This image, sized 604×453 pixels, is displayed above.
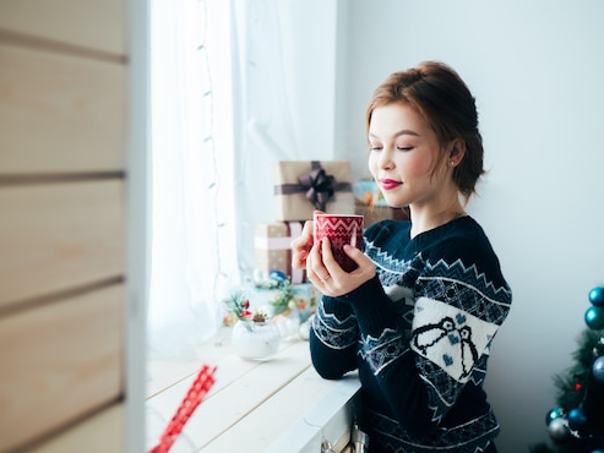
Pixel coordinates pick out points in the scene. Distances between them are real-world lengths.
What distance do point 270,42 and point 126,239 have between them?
5.29 ft

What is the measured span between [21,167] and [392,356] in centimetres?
81

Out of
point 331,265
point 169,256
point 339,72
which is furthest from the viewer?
point 339,72

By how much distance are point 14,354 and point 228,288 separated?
1.42 m

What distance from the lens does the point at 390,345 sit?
3.64ft

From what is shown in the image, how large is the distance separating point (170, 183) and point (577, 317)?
4.87 feet

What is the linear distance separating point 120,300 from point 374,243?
0.94 m

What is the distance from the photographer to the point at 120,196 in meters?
0.55

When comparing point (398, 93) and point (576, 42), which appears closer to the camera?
point (398, 93)

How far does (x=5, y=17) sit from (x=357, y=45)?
6.72 feet

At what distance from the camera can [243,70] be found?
1.89 metres

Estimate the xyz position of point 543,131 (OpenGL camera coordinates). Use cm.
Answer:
(85, 33, -209)

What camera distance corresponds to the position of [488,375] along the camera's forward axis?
7.38ft

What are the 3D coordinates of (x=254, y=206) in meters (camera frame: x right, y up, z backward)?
(-0.17, 0.07, -2.13)

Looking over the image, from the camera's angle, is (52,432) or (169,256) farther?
(169,256)

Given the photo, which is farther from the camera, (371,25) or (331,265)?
(371,25)

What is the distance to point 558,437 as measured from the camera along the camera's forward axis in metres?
1.68

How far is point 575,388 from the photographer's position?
171 cm

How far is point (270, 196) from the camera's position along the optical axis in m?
2.14

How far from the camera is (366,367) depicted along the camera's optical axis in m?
1.33

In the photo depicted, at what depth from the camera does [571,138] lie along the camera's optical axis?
6.73 feet

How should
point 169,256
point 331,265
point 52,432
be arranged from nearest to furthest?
point 52,432 < point 331,265 < point 169,256

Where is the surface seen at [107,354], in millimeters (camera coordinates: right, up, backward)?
(-185, -121, -550)
